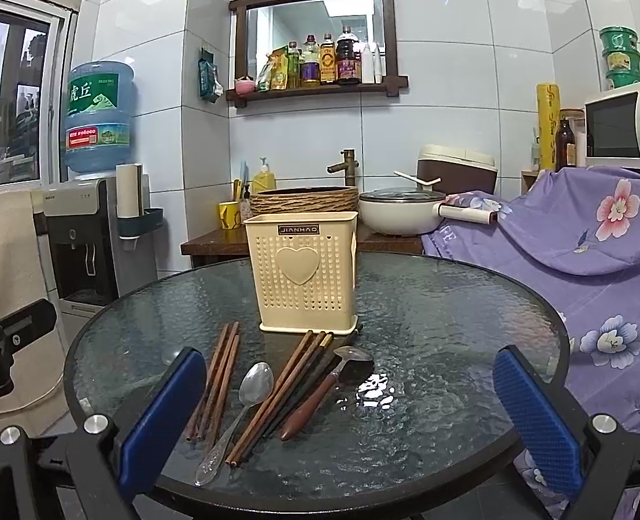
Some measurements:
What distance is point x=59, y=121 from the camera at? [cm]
103.8
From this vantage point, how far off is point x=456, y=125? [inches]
52.4
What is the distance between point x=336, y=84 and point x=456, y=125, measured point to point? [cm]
52.7
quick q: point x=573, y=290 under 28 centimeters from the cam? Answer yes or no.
no
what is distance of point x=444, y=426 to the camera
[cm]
27.5
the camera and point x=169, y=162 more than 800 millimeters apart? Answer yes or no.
yes
